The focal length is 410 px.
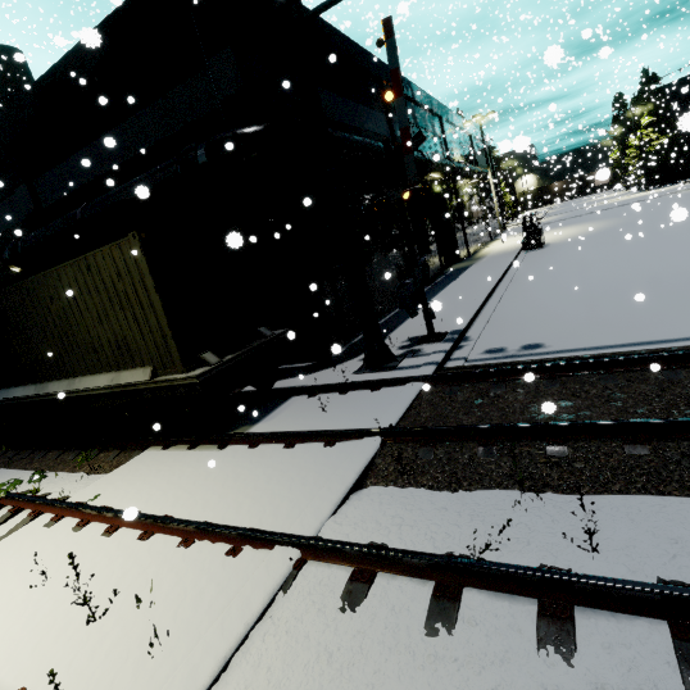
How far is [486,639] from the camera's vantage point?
3.04m

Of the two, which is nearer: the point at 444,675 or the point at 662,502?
the point at 444,675

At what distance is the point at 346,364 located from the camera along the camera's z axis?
1078cm

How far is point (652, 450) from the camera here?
14.9 feet

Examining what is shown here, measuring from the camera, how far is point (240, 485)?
6112mm

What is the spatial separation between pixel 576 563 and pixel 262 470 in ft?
14.2

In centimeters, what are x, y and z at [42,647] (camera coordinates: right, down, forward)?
(-289, 289, 411)

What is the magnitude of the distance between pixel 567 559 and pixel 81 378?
9.76 meters

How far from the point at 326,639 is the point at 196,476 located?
161 inches

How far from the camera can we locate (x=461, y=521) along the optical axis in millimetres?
4250

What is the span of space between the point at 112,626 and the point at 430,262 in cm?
1996

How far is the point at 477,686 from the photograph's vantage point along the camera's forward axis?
9.09ft

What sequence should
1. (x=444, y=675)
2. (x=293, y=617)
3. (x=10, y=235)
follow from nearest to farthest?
(x=444, y=675) < (x=293, y=617) < (x=10, y=235)

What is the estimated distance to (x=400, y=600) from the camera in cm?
355

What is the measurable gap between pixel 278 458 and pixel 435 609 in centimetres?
372

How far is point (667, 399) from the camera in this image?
5.44 meters

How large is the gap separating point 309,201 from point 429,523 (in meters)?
6.48

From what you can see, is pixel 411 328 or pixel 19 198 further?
pixel 19 198

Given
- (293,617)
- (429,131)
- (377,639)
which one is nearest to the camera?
(377,639)

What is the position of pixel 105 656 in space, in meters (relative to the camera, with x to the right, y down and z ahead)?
(-2.11, 2.74, 3.79)

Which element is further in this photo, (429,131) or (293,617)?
(429,131)

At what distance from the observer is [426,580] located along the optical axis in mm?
3678

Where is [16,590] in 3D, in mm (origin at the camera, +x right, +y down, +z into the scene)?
(-3965, 2951, 5146)
